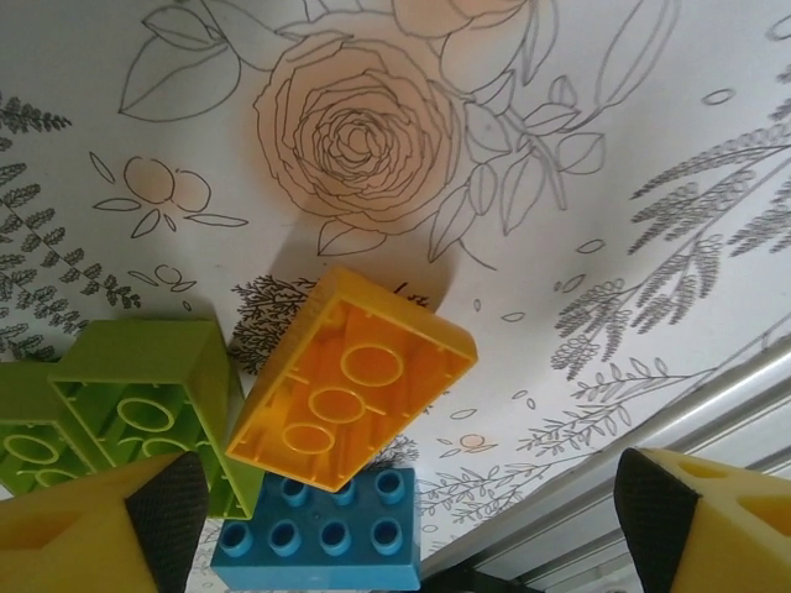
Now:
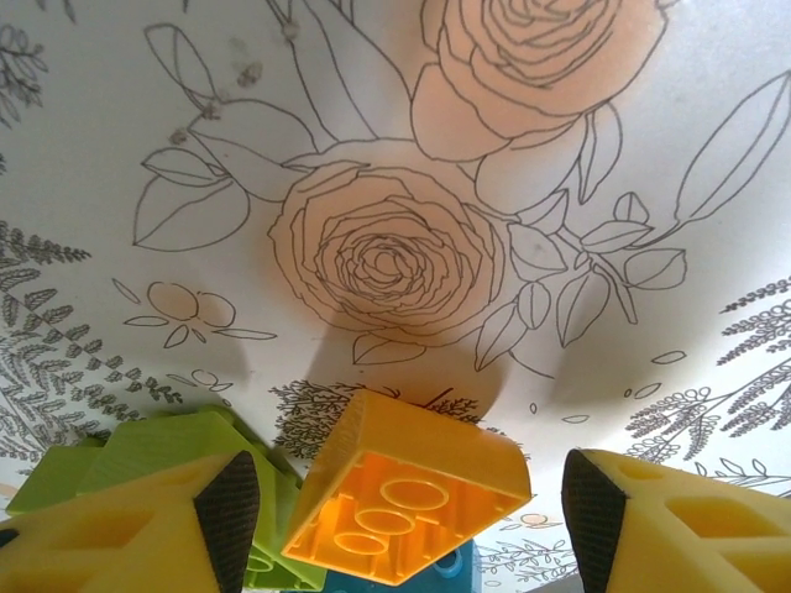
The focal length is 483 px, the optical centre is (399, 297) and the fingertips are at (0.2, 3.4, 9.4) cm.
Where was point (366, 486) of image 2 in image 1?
[325, 358]
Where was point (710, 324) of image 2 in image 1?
[622, 211]
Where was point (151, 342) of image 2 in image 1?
[118, 231]
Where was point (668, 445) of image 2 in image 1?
[589, 345]
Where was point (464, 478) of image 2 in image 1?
[421, 334]
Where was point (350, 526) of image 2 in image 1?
[300, 417]
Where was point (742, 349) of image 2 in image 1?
[646, 237]
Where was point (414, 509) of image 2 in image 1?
[368, 386]
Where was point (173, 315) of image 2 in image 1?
[147, 197]
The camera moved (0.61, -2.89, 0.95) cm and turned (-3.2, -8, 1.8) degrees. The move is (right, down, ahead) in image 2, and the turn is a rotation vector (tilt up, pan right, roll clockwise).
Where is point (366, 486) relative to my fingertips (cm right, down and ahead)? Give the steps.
Same point in image 1: (325, 358)
Lens distortion: small
Corrected for the turn = (325, 358) rotated by (3.2, 8, -1.8) degrees = (395, 331)
Parallax in y = 331 - 486 = -155 px
Pixels from centre = 331 - 297 = 34 px
Depth = (focal length · move down - pixels from centre · move ahead) / parallax = (483 · (-2.89) - 34 · 0.95) / (-155) = (-1395.87 - 32.3) / (-155) = -1428.17 / (-155) = 9.2 cm
Right of the camera = (x - centre x) · depth / focal length = (366 - 399) · 9.2 / 483 = -0.6 cm
Down from the camera = (y - centre y) · depth / focal length = (486 - 297) · 9.2 / 483 = 3.6 cm
Offset = (right, down, depth) - fingertips = (-0.6, 3.6, 9.2) - (0.2, 3.4, 9.4) = (-0.8, 0.2, -0.2) cm
Would the fingertips close on that exact spot? yes
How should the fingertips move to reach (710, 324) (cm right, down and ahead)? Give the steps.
Same point in image 1: (622, 211)
Lens distortion: small
Corrected for the turn = (622, 211) rotated by (3.2, 8, -1.8) degrees = (710, 166)
Parallax in y = 166 - 324 = -158 px
Pixels from centre = 166 - 297 = -131 px
Depth = (focal length · move down - pixels from centre · move ahead) / parallax = (483 · (-2.89) - (-131) · 0.95) / (-158) = (-1395.87 - (-124.45)) / (-158) = -1271.42 / (-158) = 8.0 cm
Right of the camera = (x - centre x) · depth / focal length = (710 - 399) · 8.0 / 483 = 5.2 cm
Down from the camera = (y - centre y) · depth / focal length = (324 - 297) · 8.0 / 483 = 0.4 cm
Offset = (right, down, depth) - fingertips = (5.2, 0.4, 8.0) - (0.2, 3.4, 9.4) = (5.0, -3.0, -1.4) cm
Would the fingertips close on that exact spot? no
